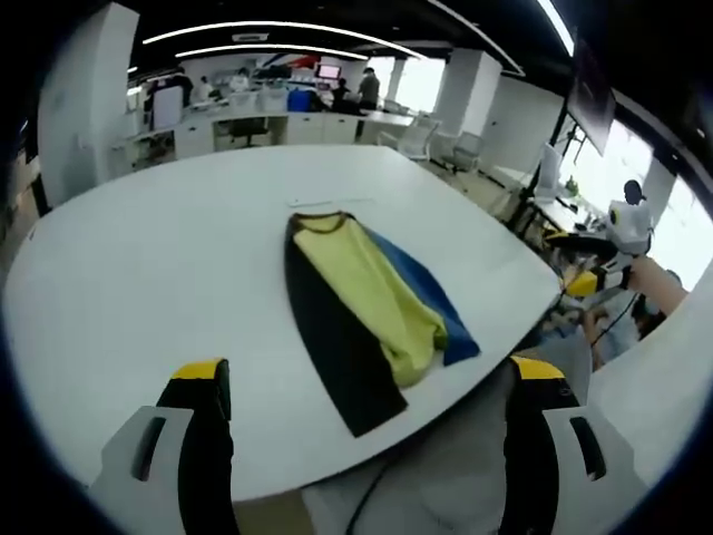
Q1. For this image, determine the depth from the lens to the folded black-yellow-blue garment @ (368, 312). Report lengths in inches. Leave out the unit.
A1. 14.2

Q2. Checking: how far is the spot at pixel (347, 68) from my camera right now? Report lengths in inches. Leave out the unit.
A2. 222.5

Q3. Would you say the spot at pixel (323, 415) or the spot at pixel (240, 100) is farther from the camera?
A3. spot at pixel (240, 100)

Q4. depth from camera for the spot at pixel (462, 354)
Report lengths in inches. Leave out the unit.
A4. 13.9

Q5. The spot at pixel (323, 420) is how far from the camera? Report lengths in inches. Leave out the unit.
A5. 9.7

